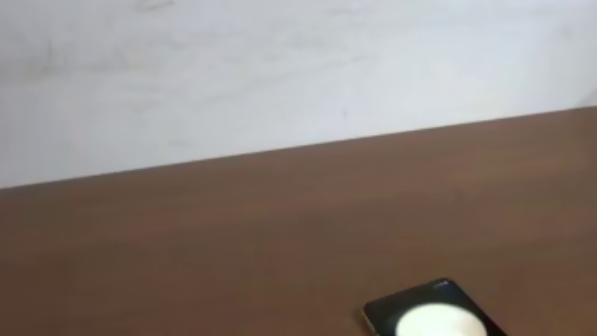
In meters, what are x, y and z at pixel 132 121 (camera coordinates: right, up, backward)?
(-0.174, 0.049, -0.598)

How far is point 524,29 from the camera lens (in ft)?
2.003

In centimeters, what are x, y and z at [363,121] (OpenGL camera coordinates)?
(7.6, 5.3, -63.1)

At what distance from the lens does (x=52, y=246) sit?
0.488 m

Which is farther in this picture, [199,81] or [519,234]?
[199,81]

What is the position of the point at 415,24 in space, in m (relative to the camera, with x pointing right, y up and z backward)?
(0.128, 0.155, -0.594)

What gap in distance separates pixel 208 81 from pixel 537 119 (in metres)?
0.387

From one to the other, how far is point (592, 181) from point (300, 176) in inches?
11.20

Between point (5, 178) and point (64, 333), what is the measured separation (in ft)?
0.950

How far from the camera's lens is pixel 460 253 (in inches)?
16.26

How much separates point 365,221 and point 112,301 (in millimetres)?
212

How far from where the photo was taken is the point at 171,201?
21.42 inches

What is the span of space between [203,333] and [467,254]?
205 millimetres

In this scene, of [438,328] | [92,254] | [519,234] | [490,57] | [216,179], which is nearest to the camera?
[438,328]

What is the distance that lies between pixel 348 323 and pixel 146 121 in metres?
0.348

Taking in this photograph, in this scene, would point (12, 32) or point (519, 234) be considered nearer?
point (519, 234)

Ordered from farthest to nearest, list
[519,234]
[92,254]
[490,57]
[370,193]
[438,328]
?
[490,57] → [370,193] → [92,254] → [519,234] → [438,328]

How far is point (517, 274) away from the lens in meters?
0.381

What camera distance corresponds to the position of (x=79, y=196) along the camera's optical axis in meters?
0.573

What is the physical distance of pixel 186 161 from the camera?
62.5cm

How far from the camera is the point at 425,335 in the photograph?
1.072ft

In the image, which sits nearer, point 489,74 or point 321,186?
point 321,186

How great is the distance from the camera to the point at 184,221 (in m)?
0.503
